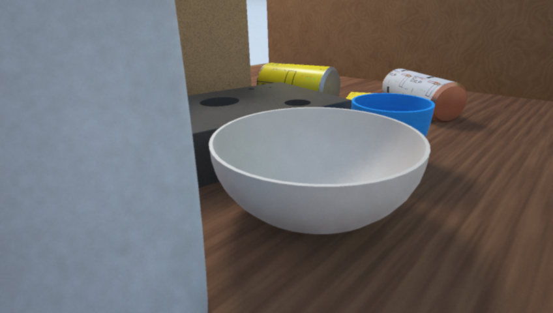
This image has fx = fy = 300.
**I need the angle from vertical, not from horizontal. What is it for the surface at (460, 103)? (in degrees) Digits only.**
0

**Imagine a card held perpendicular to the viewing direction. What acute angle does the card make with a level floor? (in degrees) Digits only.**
66

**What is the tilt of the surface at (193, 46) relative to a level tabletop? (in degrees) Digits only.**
90

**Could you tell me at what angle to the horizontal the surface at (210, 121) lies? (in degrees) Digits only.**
0

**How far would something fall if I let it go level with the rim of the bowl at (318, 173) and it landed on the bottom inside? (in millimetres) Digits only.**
56

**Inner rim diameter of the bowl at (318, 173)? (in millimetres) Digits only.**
136

